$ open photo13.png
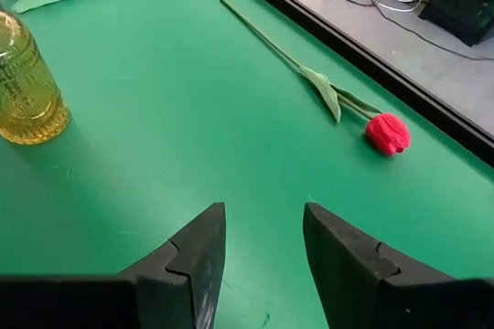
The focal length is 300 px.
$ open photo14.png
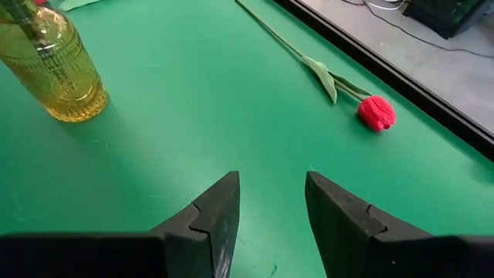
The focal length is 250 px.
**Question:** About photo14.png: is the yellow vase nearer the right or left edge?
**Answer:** Left

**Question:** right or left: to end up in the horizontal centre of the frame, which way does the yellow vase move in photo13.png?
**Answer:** Right

